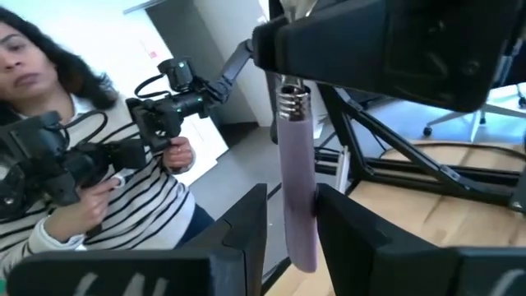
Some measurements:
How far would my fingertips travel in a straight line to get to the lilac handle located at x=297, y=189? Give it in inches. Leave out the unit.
0.6
